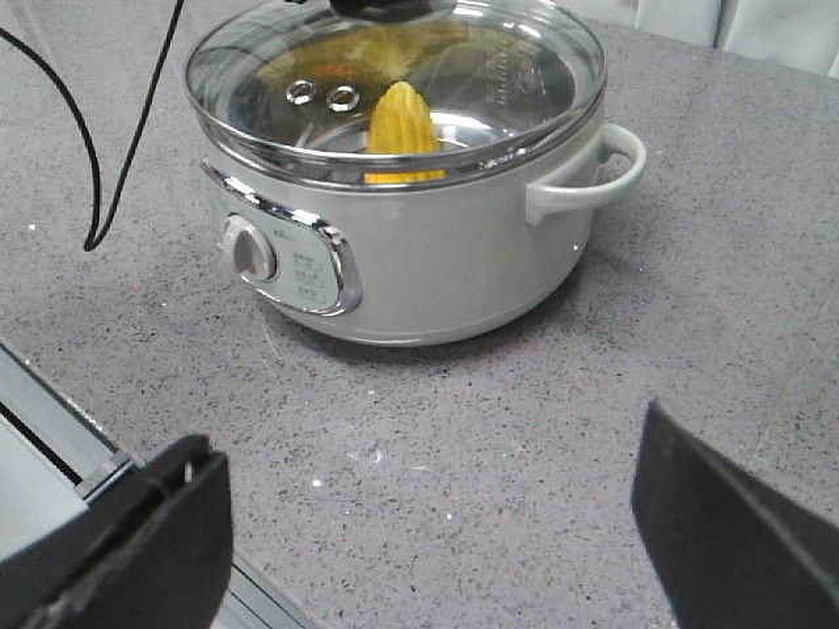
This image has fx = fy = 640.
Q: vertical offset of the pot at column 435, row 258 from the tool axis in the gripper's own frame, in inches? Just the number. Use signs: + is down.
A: 1.0
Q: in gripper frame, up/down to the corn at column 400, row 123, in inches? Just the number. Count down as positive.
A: -1.2
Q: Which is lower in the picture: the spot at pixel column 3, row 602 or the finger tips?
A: the spot at pixel column 3, row 602
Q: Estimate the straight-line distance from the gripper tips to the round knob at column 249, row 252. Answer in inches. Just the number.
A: 10.3
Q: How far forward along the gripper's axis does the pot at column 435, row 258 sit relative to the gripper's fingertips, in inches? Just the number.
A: 8.6
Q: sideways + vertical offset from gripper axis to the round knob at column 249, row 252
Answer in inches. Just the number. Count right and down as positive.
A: (-3.8, 1.2)
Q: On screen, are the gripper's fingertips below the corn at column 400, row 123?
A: yes
